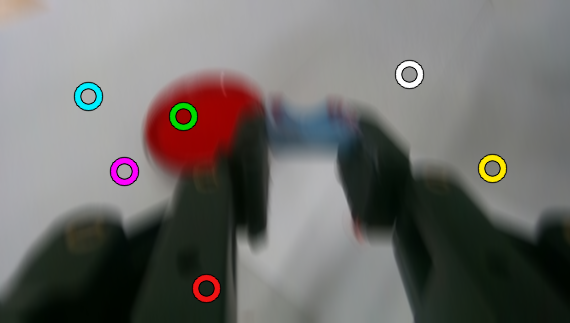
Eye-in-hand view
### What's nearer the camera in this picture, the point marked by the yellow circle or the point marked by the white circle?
the point marked by the yellow circle

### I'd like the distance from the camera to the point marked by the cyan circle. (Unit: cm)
roughly 22.2 cm

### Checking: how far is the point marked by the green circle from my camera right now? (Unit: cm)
roughly 18.8 cm

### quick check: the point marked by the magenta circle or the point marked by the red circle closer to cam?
the point marked by the red circle

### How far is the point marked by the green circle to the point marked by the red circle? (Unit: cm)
roughly 16.0 cm

